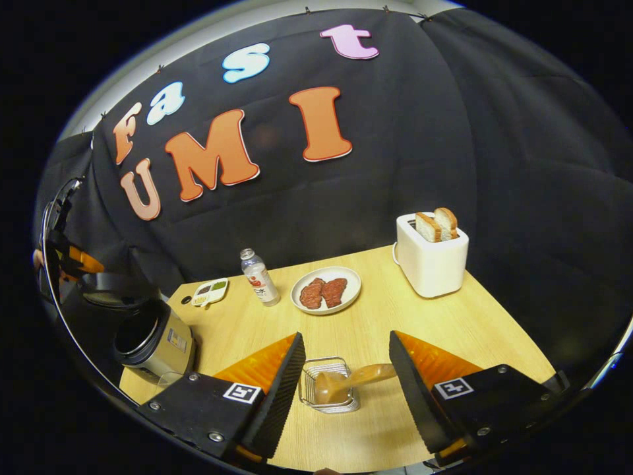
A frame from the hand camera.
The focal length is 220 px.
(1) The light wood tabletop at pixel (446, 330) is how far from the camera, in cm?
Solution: 32.3 cm.
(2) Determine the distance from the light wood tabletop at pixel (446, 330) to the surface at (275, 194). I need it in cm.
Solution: Roughly 65.1 cm.
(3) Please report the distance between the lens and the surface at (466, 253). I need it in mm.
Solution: Around 366 mm.
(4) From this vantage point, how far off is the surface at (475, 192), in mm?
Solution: That's 645 mm.
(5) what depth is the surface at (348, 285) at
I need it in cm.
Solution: I'd estimate 55.9 cm.
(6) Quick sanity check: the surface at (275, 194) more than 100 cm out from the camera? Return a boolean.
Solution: false
